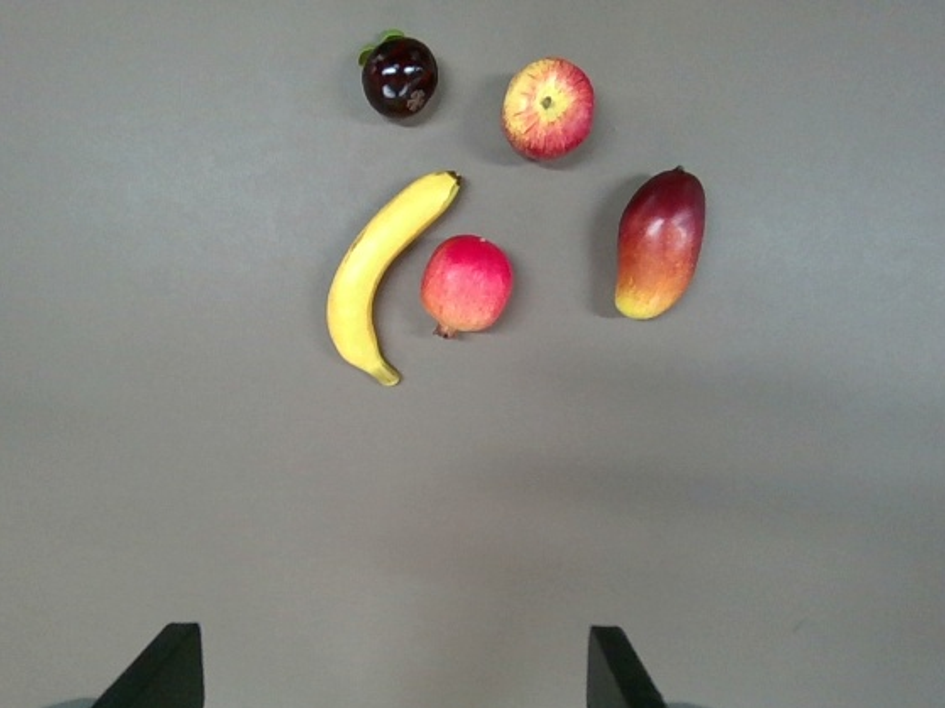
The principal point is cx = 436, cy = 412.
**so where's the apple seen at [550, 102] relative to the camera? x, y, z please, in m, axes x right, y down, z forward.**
(0.085, -0.232, 0.487)

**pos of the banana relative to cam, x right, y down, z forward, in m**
(-0.007, -0.180, 0.541)

